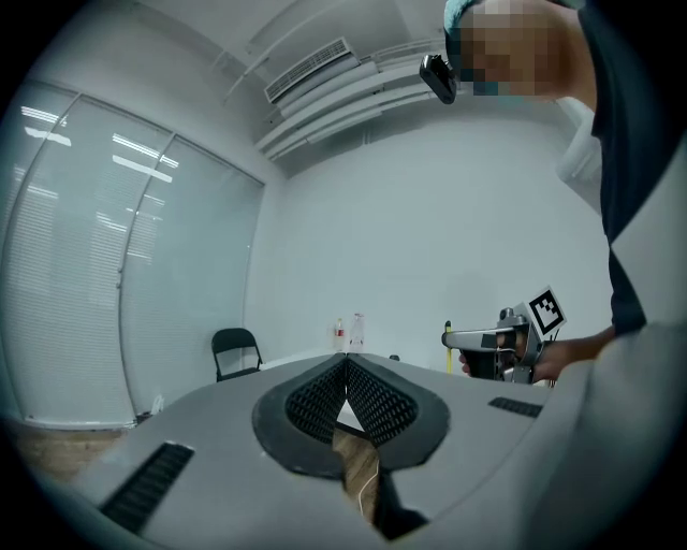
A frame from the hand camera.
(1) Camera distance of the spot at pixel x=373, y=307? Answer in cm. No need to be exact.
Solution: about 111cm
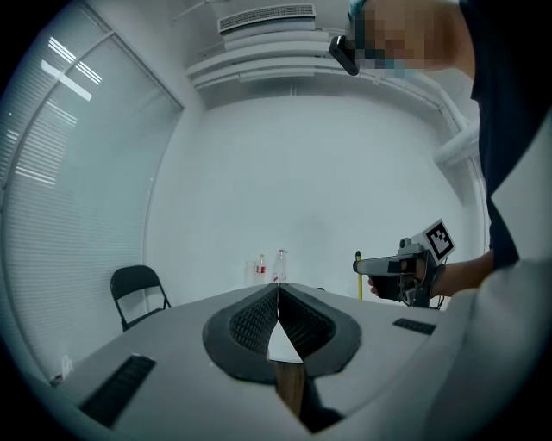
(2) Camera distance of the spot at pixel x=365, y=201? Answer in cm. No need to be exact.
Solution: about 89cm
